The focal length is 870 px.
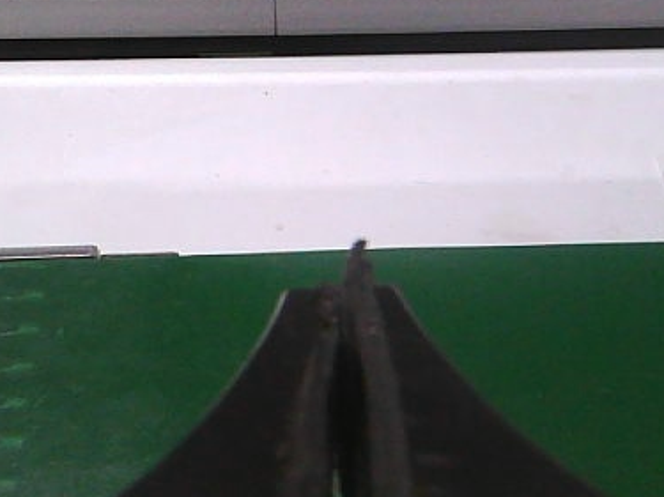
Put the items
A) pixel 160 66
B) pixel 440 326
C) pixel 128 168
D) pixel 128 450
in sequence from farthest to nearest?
pixel 160 66 → pixel 128 168 → pixel 440 326 → pixel 128 450

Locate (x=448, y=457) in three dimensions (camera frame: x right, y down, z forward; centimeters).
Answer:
(0.9, 1.7, 7.3)

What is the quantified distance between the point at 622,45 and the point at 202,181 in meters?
0.27

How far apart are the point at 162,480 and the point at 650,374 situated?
0.32 metres

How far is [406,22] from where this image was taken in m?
0.50

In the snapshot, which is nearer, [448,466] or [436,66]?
[448,466]

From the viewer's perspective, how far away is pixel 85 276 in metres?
0.36

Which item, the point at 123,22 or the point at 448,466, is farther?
the point at 123,22

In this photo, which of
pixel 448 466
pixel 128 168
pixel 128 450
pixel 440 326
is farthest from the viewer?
pixel 128 168

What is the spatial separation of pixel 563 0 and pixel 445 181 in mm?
126

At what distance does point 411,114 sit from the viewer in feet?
1.62

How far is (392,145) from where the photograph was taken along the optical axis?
0.48 meters

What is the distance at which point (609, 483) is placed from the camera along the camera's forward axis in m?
0.33

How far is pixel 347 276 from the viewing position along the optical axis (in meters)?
0.12

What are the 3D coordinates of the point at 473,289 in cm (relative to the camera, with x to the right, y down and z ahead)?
(5.9, 1.7, 36.6)

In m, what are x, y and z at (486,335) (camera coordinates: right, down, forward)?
(0.062, 0.035, 0.357)

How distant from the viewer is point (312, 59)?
0.51m

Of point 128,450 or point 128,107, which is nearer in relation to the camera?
point 128,450

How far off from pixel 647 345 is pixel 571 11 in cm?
22.3

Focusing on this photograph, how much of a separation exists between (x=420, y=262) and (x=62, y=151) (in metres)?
0.22

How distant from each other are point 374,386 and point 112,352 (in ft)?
0.91

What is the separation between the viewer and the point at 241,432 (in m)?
0.08

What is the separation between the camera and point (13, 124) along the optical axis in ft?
1.57
